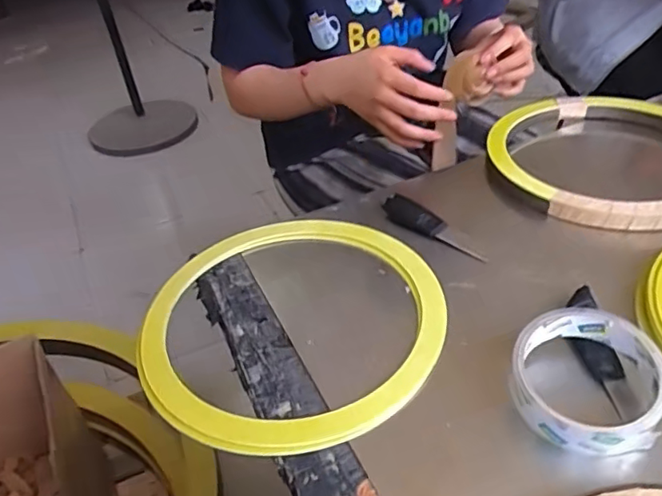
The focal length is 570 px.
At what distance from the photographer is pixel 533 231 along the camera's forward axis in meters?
0.507

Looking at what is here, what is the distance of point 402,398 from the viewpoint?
0.366 meters

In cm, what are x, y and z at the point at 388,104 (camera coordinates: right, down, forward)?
(6.6, -16.5, 65.8)

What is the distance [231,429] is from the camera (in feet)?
1.168

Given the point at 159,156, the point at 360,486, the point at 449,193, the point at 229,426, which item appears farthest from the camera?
the point at 159,156

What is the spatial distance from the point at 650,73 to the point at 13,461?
1.310m

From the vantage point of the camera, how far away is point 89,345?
1.140m

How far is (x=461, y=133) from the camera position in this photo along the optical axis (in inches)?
33.01

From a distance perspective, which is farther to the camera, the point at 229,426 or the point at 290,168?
the point at 290,168

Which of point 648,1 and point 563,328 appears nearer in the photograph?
point 563,328

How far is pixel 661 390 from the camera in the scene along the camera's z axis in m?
0.327

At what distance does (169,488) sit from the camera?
3.188 feet

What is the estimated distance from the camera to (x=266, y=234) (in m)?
0.508

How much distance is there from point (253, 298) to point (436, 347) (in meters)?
0.150

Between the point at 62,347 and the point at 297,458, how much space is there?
936mm

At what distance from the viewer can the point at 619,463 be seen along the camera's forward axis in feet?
1.071

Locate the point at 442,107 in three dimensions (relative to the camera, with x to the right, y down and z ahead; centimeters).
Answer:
(12.8, -16.1, 65.7)

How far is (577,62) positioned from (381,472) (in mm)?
998

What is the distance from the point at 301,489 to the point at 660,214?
1.184ft

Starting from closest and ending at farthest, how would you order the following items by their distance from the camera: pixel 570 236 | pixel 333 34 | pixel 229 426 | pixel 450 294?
pixel 229 426, pixel 450 294, pixel 570 236, pixel 333 34

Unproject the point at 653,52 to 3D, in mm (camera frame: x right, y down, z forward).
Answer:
(580, -351, 1028)

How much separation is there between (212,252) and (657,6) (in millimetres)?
948
